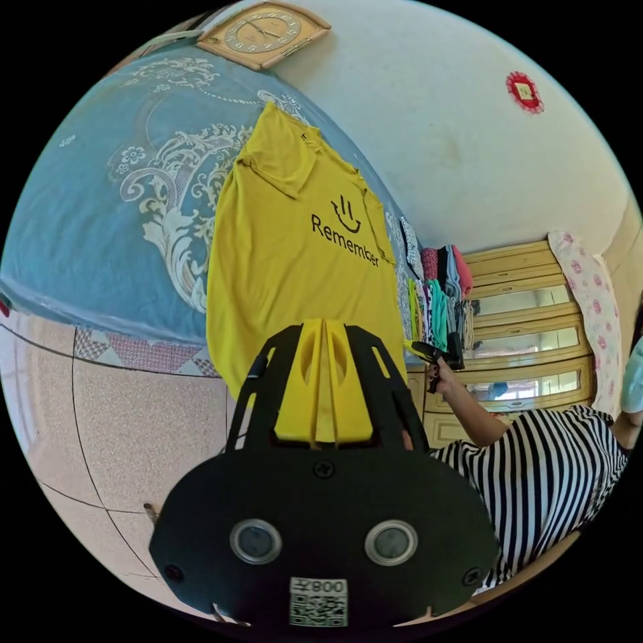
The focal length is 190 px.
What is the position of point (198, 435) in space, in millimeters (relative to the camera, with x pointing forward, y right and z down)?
(551, -480, 418)

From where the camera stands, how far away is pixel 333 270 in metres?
0.395

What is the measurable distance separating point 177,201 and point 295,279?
0.705 feet

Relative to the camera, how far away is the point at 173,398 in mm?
507

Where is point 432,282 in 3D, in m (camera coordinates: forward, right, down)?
(0.825, 0.541, -0.217)

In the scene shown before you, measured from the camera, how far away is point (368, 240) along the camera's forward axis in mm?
561

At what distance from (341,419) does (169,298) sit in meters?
0.210

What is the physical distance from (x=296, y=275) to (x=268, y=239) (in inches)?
2.96

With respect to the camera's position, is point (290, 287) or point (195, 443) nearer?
point (290, 287)

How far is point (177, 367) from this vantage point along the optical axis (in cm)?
53.7

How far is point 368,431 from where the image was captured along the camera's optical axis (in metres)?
0.062

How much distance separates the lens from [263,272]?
25.6 cm

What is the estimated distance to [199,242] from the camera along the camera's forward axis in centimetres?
18.6

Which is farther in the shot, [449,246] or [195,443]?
[449,246]

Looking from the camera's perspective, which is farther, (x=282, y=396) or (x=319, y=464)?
(x=282, y=396)

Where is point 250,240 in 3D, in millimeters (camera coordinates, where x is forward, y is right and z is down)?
(236, -103, -121)

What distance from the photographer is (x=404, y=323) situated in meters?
0.743

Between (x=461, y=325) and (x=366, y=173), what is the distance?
40.77 inches

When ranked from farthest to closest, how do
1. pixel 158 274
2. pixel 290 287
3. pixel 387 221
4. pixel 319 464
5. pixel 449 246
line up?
pixel 449 246 > pixel 387 221 > pixel 290 287 > pixel 158 274 > pixel 319 464

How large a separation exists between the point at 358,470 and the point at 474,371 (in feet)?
6.154

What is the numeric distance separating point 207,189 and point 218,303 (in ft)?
0.549

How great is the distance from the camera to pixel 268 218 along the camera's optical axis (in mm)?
268

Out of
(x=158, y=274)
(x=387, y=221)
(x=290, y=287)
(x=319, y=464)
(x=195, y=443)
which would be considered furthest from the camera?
(x=387, y=221)
